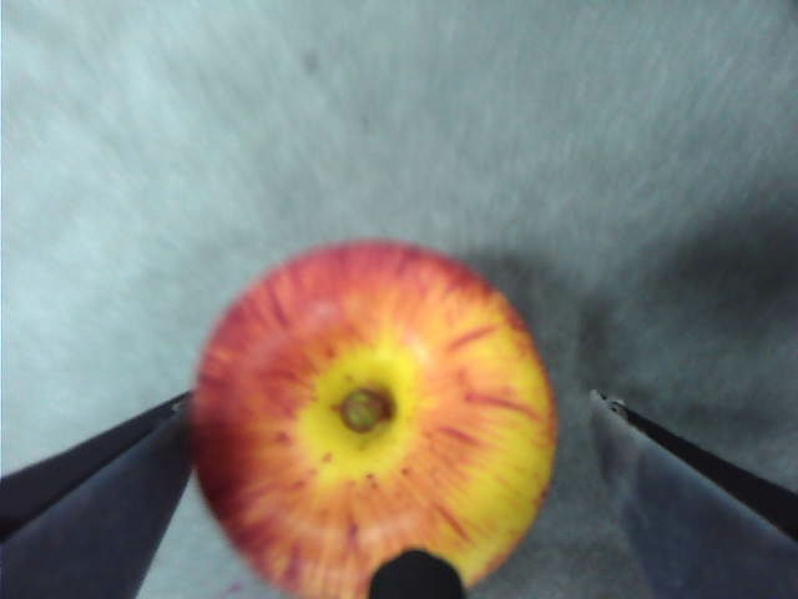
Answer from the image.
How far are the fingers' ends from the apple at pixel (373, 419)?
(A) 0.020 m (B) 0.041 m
B
